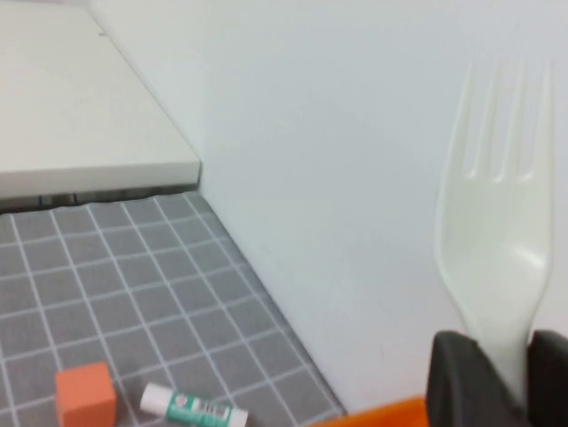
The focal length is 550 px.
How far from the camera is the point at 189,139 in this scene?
0.759 metres

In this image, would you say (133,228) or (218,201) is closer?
(133,228)

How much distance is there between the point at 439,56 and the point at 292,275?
0.278 m

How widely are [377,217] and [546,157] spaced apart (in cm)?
30.9

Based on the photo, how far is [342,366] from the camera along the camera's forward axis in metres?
0.511

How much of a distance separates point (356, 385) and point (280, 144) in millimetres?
246

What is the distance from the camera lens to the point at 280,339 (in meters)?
0.542

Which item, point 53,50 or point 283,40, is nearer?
point 283,40

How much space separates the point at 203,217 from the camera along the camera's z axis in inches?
27.15

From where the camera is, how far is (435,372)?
11.1 centimetres

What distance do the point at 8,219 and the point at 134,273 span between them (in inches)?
6.16

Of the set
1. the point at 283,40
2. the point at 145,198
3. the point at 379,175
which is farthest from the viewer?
the point at 145,198

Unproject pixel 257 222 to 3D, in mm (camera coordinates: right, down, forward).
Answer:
(-30, 10, 620)

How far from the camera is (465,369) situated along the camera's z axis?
9.6 centimetres

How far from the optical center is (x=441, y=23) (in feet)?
1.211

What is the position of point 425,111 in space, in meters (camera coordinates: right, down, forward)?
(0.100, -0.072, 0.390)

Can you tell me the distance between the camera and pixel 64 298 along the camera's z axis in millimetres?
523

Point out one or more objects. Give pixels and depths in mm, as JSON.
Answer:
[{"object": "cream-white fork", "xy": [495, 240], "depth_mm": 137}]
